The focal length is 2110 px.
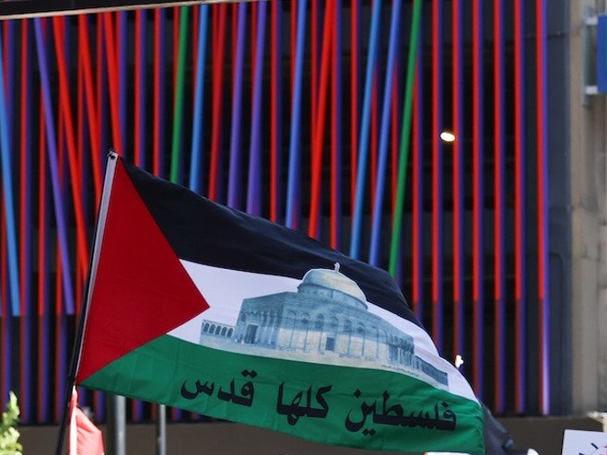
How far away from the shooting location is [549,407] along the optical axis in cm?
3688

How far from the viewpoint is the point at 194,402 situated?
10.5m

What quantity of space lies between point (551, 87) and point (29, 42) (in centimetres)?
1003

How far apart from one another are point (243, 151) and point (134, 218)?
1119 inches

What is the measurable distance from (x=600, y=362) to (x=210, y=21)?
376 inches

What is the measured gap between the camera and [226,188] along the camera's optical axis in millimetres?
39155

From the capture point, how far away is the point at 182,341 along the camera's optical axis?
417 inches

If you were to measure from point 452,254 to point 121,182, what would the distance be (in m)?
27.2

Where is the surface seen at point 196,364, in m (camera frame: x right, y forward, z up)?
(-0.54, 10.60, -0.69)

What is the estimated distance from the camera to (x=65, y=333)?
39.5 m

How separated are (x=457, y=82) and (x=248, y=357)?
27117mm

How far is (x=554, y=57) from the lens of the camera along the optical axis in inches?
1480

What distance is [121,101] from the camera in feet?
130

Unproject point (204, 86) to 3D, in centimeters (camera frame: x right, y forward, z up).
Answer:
(-183, 3926, 263)

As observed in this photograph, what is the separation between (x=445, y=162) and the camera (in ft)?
124

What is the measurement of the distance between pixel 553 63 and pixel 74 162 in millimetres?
9099

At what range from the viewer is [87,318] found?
10.3 metres

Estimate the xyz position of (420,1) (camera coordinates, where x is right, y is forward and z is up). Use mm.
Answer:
(2092, 38088, 4054)
